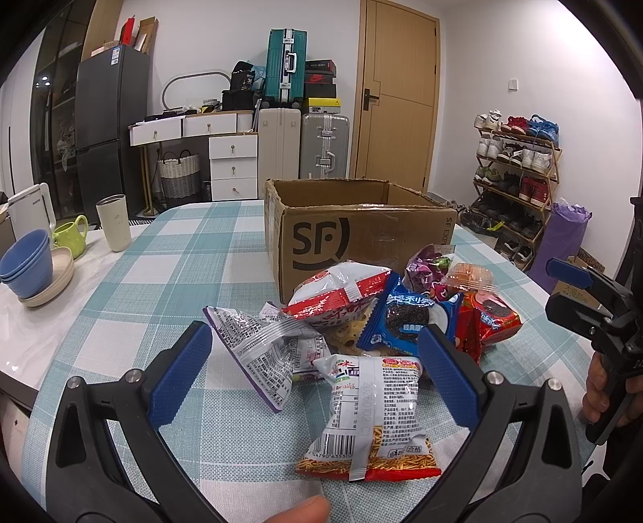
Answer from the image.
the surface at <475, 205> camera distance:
220.0 centimeters.
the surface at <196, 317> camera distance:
29.4 centimeters.
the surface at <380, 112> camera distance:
271.3 centimeters.
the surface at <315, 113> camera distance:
189.2 centimeters.
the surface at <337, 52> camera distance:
219.2 centimeters.
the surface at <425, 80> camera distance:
255.7 centimeters.
